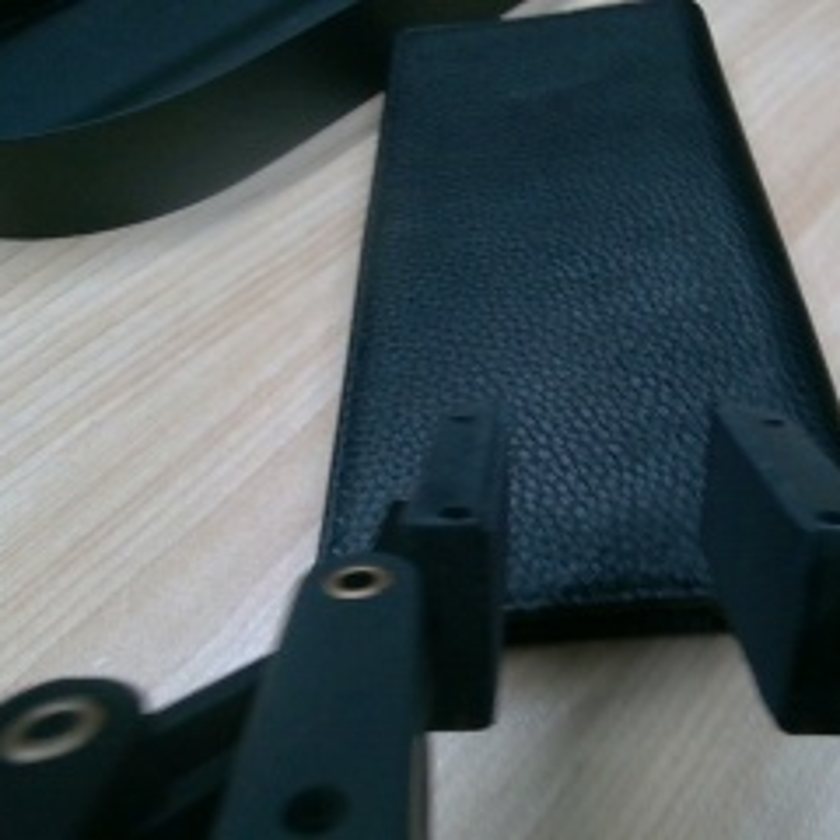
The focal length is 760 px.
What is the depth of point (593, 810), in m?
0.12
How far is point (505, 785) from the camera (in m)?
0.12
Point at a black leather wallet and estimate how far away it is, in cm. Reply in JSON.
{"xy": [579, 288], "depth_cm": 16.5}
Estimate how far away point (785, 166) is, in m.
0.21
